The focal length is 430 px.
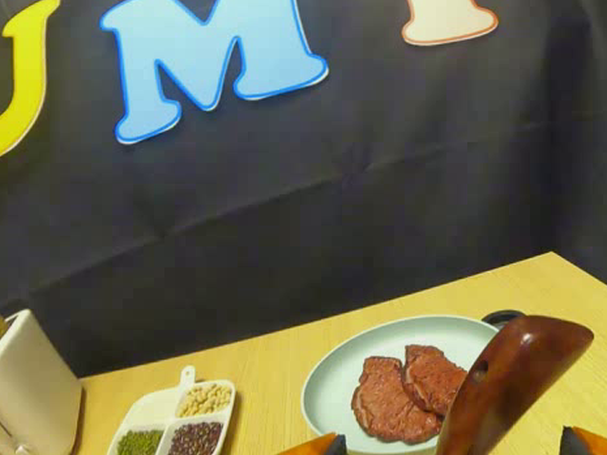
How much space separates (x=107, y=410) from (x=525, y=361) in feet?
1.83

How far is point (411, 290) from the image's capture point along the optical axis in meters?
0.64

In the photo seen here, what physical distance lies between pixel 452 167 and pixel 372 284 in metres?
0.24

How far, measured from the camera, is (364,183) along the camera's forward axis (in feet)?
2.05

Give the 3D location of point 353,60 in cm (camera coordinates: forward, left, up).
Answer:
(60.3, -5.7, 29.1)

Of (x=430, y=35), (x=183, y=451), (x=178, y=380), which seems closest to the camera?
(x=183, y=451)

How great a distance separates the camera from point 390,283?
25.26 inches

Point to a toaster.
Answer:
(15,400)

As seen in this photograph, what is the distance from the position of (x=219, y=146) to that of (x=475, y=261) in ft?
1.47

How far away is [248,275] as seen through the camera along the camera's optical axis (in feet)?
2.11

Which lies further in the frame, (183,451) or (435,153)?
(435,153)

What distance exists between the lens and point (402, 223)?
2.059 feet

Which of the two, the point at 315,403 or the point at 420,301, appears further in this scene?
the point at 420,301

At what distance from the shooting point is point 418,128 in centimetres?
60.7

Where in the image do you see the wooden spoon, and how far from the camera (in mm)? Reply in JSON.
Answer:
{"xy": [460, 451], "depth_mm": 105}

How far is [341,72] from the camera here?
606 mm

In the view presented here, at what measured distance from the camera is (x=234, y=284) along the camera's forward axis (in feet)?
2.12

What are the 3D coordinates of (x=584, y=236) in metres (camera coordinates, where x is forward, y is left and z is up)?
(0.587, -0.460, -0.010)

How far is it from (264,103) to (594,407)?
595 mm
